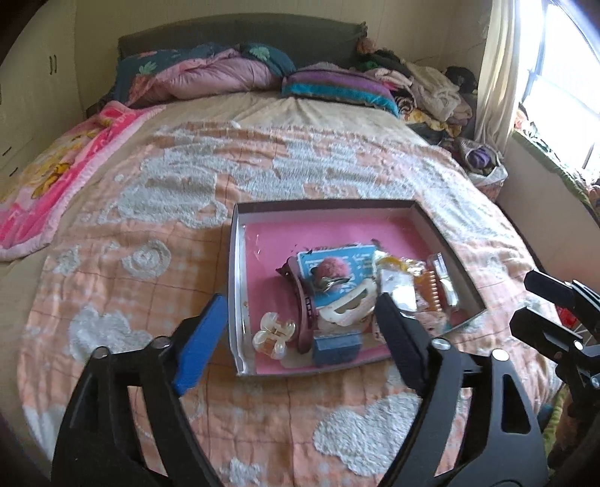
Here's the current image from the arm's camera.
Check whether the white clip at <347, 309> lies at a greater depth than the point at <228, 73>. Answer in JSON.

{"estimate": false}

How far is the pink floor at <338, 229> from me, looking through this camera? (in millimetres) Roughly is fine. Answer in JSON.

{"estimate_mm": 341}

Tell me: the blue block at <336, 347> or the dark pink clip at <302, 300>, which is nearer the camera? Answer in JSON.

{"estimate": "blue block"}

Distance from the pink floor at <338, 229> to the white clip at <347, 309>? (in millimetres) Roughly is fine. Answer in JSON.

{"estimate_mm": 147}

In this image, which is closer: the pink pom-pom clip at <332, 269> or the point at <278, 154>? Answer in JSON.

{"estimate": "pink pom-pom clip at <332, 269>"}

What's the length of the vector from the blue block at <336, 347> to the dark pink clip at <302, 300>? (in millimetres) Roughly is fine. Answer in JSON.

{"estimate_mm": 64}

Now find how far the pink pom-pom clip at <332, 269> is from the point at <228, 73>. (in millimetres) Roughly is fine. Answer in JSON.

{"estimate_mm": 1150}

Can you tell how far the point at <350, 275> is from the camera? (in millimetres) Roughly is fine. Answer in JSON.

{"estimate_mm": 282}

